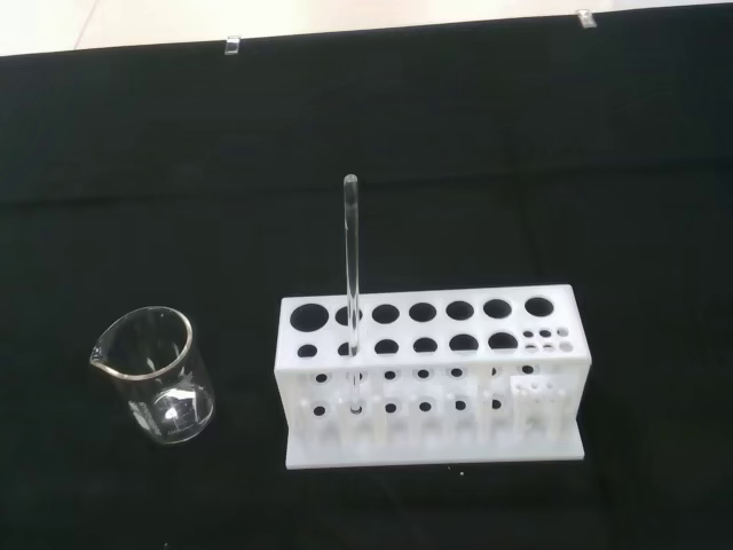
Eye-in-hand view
| viewer distance to the surface at (188, 70) | 38.0 in. |
| viewer distance to the surface at (201, 20) | 91.9 in. |
| viewer distance to the surface at (100, 33) | 98.1 in. |
| viewer distance to the surface at (438, 87) | 35.6 in. |
| viewer distance to the surface at (117, 68) | 38.6 in. |
| viewer distance to the surface at (514, 345) | 20.5 in. |
| the surface at (297, 427) distance to camera | 21.8 in. |
